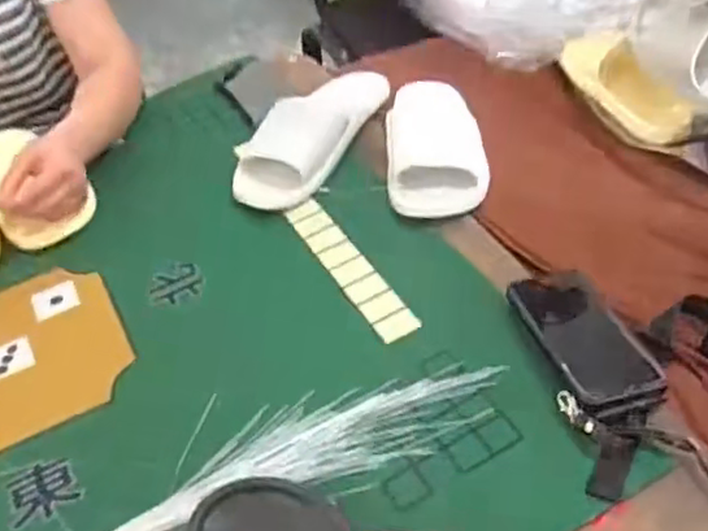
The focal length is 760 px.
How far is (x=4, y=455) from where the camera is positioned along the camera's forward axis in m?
0.675

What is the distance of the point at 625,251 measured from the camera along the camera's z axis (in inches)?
29.33

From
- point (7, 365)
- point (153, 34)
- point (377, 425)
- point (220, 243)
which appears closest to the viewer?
point (377, 425)

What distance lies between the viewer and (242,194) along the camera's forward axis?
88.7 centimetres

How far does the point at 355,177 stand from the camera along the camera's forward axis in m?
0.897

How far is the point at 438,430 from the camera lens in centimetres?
61.1

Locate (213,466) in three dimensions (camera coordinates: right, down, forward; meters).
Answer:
(-0.114, 0.164, 0.627)

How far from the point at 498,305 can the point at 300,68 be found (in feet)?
1.902

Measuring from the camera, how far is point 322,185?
89.6cm

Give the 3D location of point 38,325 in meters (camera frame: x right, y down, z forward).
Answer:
(-0.318, 0.061, 0.794)

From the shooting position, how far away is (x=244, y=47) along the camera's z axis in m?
2.430

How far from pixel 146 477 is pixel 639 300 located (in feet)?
1.552

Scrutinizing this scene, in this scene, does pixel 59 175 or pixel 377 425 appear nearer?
pixel 377 425

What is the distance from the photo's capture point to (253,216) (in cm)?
86.3

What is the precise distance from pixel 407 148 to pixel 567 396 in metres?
0.357

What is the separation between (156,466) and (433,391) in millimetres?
250

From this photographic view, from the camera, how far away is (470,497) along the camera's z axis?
56.8 cm

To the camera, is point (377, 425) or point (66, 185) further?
point (66, 185)

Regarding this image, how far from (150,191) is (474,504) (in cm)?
56.8

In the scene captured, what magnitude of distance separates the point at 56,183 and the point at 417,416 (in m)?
0.507

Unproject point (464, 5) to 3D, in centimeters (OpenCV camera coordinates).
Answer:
(17.9, -41.8, 122.7)

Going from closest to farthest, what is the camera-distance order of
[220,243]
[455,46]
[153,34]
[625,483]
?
[625,483]
[220,243]
[455,46]
[153,34]

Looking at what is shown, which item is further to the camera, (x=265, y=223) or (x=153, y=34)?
(x=153, y=34)
